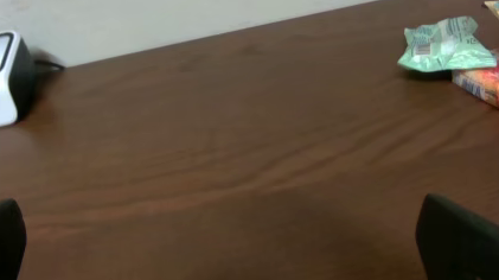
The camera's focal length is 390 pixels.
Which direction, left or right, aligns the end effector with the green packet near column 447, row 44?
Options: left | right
right

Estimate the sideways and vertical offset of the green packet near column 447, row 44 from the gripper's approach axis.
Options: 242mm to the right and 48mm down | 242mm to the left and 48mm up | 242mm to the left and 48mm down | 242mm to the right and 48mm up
242mm to the right and 48mm down

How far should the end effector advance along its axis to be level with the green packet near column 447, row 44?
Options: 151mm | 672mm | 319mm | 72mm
319mm

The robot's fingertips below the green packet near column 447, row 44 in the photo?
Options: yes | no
yes

